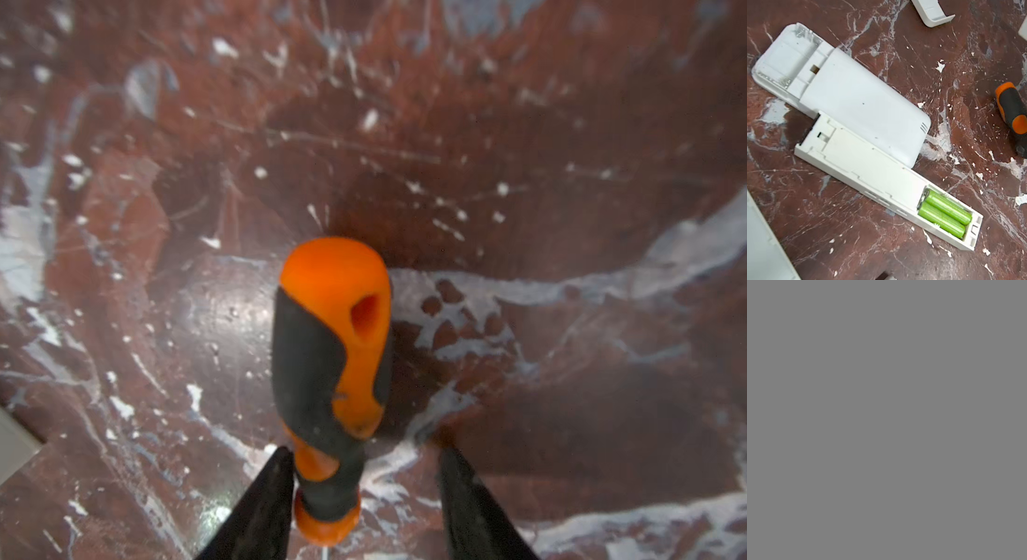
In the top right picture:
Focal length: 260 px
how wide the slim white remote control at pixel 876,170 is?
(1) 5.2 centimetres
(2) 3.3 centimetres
2
